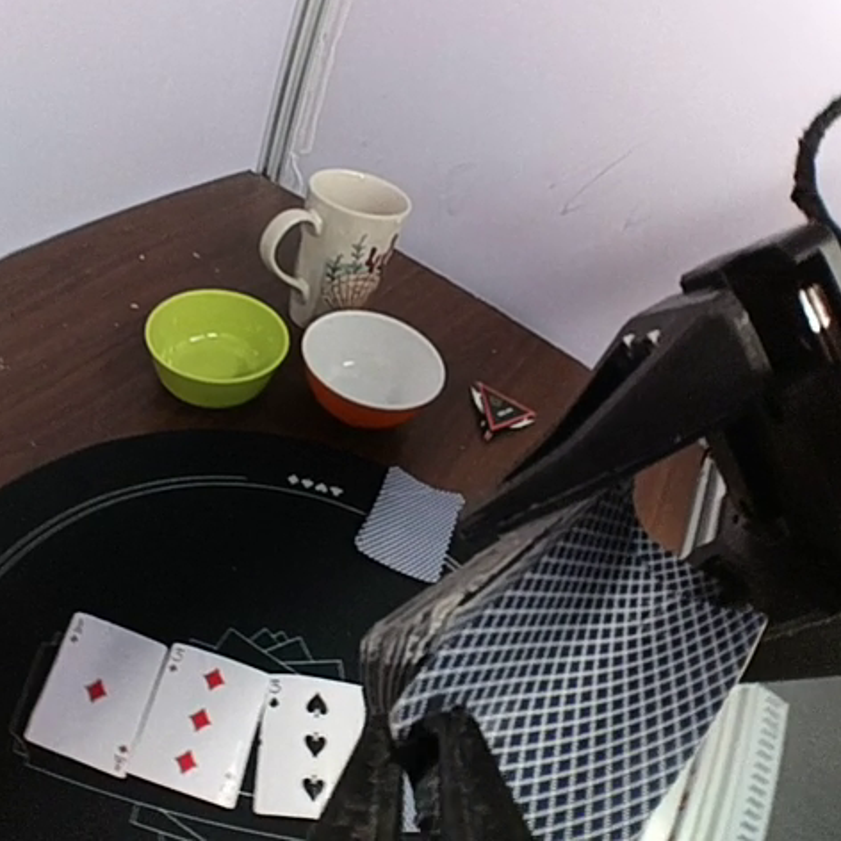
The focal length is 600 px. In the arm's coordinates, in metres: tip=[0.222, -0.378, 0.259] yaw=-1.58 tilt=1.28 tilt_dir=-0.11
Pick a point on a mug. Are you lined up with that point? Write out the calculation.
Mug: at (346, 227)
Going straight down, the gripper lands at: (421, 738)
Error right in the picture ≈ -0.034 m
Error up in the picture ≈ 0.426 m
Picture right, in the arm's axes = (cos(yaw), sin(yaw)) = (cos(-1.58), sin(-1.58)) = (-0.009, -1.000)
Picture up, in the arm's axes = (-sin(yaw), cos(yaw)) = (1.000, -0.009)
Move = error right * picture right + error up * picture up = -0.034 * (-0.009, -1.000) + 0.426 * (1.000, -0.009) = (0.426, 0.030) m
Target = tip + move = (0.222, -0.378) + (0.426, 0.030) = (0.648, -0.348) m
Length of the move = sqrt(0.426^2 + 0.030^2) = 0.427 m
Lined up (within 0.02 m)? 0.427 >= 0.02, so no
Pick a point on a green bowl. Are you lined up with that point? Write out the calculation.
Green bowl: at (214, 341)
Going straight down, the gripper lands at: (421, 738)
Error right in the picture ≈ -0.117 m
Error up in the picture ≈ 0.372 m
Picture right, in the arm's axes = (cos(yaw), sin(yaw)) = (cos(-1.58), sin(-1.58)) = (-0.009, -1.000)
Picture up, in the arm's axes = (-sin(yaw), cos(yaw)) = (1.000, -0.009)
Move = error right * picture right + error up * picture up = -0.117 * (-0.009, -1.000) + 0.372 * (1.000, -0.009) = (0.373, 0.114) m
Target = tip + move = (0.222, -0.378) + (0.373, 0.114) = (0.595, -0.264) m
Length of the move = sqrt(0.373^2 + 0.114^2) = 0.390 m
Lined up (within 0.02 m)? 0.390 >= 0.02, so no
